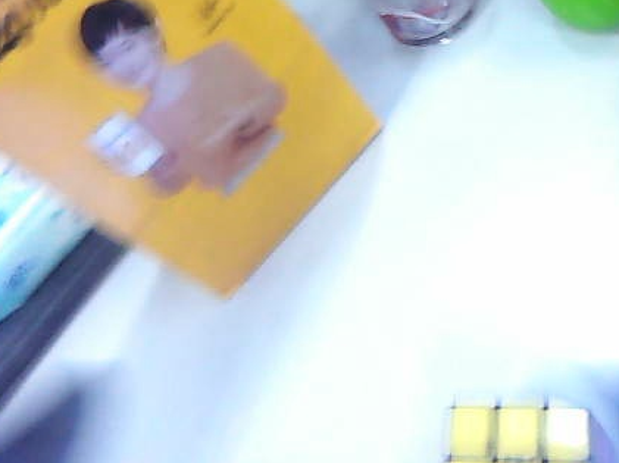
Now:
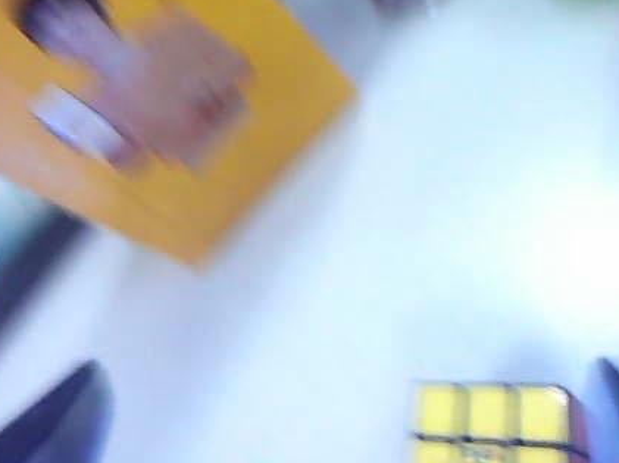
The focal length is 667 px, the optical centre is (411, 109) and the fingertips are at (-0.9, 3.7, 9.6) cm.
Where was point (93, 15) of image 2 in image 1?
[144, 40]
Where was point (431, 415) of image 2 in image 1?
[461, 437]
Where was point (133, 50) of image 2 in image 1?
[178, 74]
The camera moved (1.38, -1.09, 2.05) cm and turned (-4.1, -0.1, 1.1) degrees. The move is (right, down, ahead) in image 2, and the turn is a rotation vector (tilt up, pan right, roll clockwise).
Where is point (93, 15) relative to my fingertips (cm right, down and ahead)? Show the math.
Same point in image 1: (144, 40)
Lens distortion: small
Corrected for the turn = (144, 40) rotated by (4.1, 0.1, -1.1) degrees = (141, -3)
Parallax in x = 141 − 93 = 48 px
Pixels from centre = 141 − 411 = -270 px
Depth = (focal length × move right − pixels from centre × move ahead) / parallax = (667 × 1.38 − (-270) × 2.05) / 48 = (920.46 − (-553.5)) / 48 = 1473.96 / 48 = 30.7 cm
Right of the camera = (x − centre x) × depth / focal length = (93 − 411) × 30.7 / 667 = -14.6 cm
Down from the camera = (y − centre y) × depth / focal length = (15 − 109) × 30.7 / 667 = -4.3 cm
From the fingertips = (right, down, depth) − fingertips = (-14.6, -4.3, 30.7) − (-0.9, 3.7, 9.6) = (-13.7, -8.0, 21.1) cm
Between the fingers? no
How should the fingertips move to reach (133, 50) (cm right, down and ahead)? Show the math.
Same point in image 1: (178, 74)
Lens distortion: small
Corrected for the turn = (178, 74) rotated by (4.1, 0.1, -1.1) degrees = (177, 30)
Parallax in x = 177 − 133 = 44 px
Pixels from centre = 177 − 411 = -234 px
Depth = (focal length × move right − pixels from centre × move ahead) / parallax = (667 × 1.38 − (-234) × 2.05) / 44 = (920.46 − (-479.7)) / 44 = 1400.16 / 44 = 31.8 cm
Right of the camera = (x − centre x) × depth / focal length = (133 − 411) × 31.8 / 667 = -13.3 cm
Down from the camera = (y − centre y) × depth / focal length = (50 − 109) × 31.8 / 667 = -2.8 cm
From the fingertips = (right, down, depth) − fingertips = (-13.3, -2.8, 31.8) − (-0.9, 3.7, 9.6) = (-12.4, -6.5, 22.2) cm
Between the fingers? no
